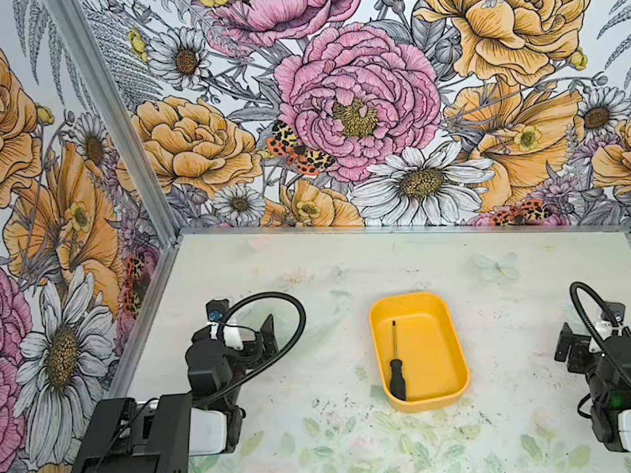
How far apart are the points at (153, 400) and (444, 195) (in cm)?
84.0
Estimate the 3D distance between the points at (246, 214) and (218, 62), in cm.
39.7
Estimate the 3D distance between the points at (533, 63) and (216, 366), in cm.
79.4
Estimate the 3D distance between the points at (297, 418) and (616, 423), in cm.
55.0
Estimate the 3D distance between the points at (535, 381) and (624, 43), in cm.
66.6
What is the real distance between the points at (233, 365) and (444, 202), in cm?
65.0
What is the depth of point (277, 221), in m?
1.27
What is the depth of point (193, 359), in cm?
72.5
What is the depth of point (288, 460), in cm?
87.9
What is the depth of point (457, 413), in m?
0.93
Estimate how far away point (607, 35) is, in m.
0.92
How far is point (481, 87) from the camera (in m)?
1.00
